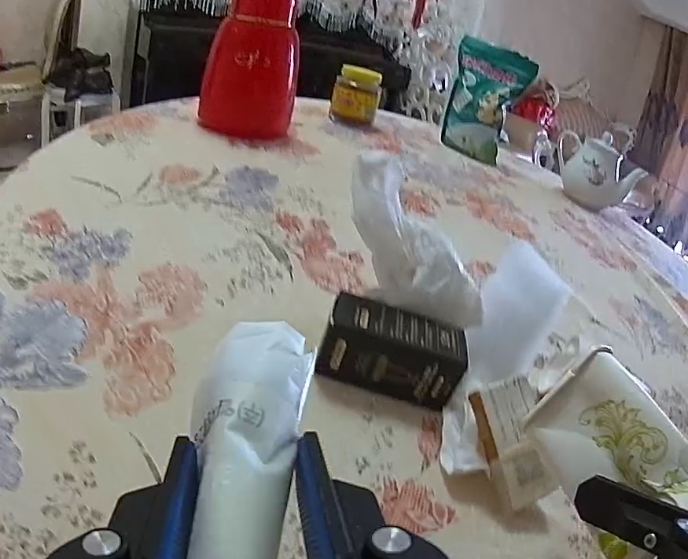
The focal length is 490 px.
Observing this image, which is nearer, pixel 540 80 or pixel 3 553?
pixel 3 553

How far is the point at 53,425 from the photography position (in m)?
0.193

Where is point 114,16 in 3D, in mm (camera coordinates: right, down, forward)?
(-1126, -1446, 2103)

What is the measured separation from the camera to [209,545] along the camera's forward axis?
0.302ft

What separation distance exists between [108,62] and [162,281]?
229.9 cm

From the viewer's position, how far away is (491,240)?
1.877 ft

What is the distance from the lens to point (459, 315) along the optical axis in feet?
1.018

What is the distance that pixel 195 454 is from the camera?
0.347ft

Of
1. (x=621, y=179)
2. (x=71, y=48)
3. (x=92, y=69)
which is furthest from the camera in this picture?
(x=71, y=48)

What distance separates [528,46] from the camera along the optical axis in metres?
3.851

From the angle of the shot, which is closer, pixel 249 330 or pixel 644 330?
pixel 249 330

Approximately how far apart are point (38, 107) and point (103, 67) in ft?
2.488

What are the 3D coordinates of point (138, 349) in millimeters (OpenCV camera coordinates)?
(-116, 39, 255)

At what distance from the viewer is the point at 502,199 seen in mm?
753

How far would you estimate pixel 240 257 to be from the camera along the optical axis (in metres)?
0.373

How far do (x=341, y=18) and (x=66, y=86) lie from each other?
1521mm

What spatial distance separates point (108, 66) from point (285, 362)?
2493 millimetres

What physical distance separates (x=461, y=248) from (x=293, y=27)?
39.1cm

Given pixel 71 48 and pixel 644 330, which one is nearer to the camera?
pixel 644 330

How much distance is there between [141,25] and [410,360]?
7.554ft

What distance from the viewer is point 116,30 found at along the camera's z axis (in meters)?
2.146

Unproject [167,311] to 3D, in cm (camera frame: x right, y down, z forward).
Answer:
(-11.1, 2.0, 29.2)

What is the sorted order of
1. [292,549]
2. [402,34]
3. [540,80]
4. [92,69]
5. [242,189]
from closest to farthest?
1. [292,549]
2. [242,189]
3. [92,69]
4. [402,34]
5. [540,80]
